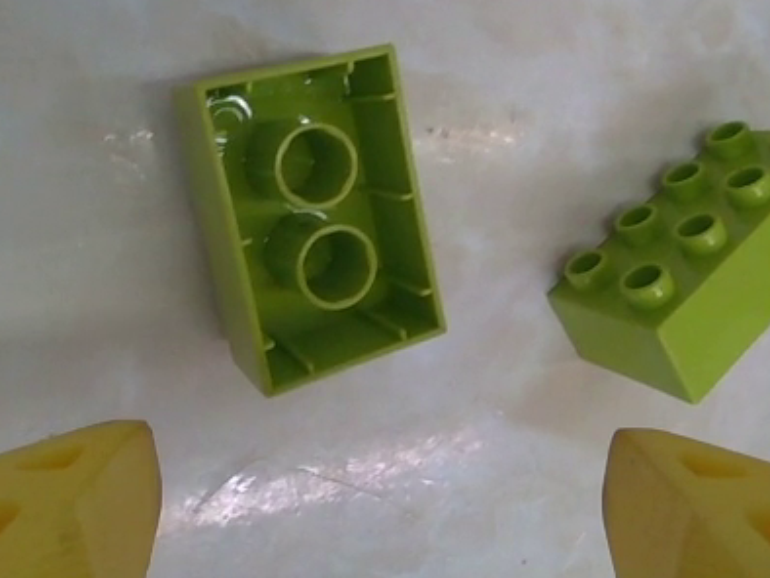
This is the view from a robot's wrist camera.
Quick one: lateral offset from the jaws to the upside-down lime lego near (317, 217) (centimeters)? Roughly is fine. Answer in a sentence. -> I need to move sideways to line up with the upside-down lime lego near (317, 217), and the move is 1 centimeter to the left.
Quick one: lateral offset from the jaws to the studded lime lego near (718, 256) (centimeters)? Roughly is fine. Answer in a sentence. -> I need to move sideways to line up with the studded lime lego near (718, 256), and the move is 6 centimeters to the right.
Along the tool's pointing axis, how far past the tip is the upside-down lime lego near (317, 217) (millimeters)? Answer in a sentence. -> Ignoring sideways offset, the upside-down lime lego near (317, 217) is ahead of the fingertips along the gripper's pointing direction by 41 millimeters.
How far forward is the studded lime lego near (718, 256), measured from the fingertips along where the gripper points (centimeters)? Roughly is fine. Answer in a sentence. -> Along where the gripper points, the separation between its tips and the studded lime lego near (718, 256) is 5 centimeters.
